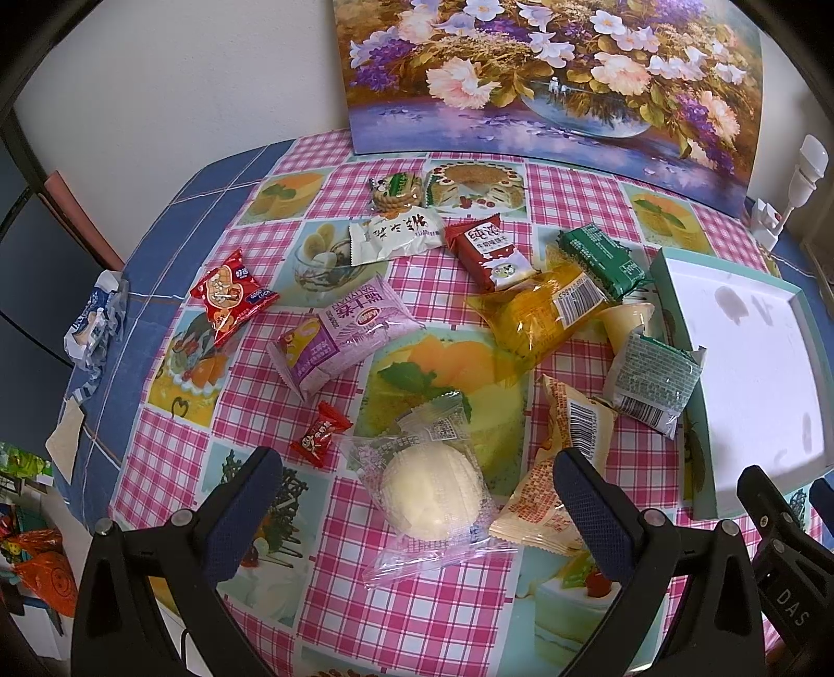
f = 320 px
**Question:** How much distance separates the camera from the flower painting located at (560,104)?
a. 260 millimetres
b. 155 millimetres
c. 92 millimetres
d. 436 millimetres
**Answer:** a. 260 millimetres

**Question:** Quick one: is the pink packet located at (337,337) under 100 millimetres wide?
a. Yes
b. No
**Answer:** a. Yes

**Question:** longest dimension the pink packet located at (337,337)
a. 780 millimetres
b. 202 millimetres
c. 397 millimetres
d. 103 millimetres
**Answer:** d. 103 millimetres

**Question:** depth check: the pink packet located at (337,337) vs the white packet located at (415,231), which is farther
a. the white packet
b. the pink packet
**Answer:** a. the white packet

